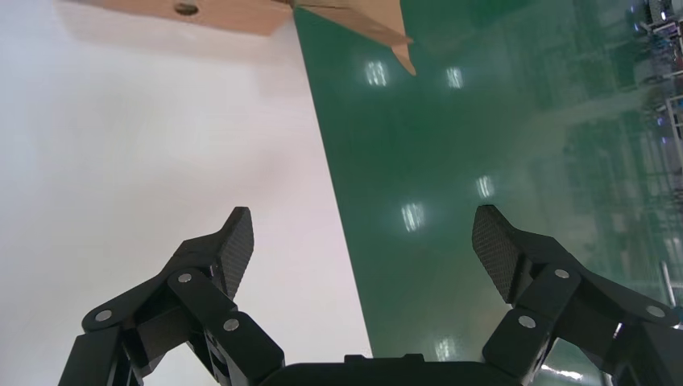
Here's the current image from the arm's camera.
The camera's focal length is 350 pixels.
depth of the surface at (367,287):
44.4 centimetres
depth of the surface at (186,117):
31.0 centimetres
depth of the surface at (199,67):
32.4 centimetres
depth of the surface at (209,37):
33.4 centimetres
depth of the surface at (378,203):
47.4 centimetres
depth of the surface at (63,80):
25.4 centimetres
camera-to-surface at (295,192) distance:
37.6 centimetres
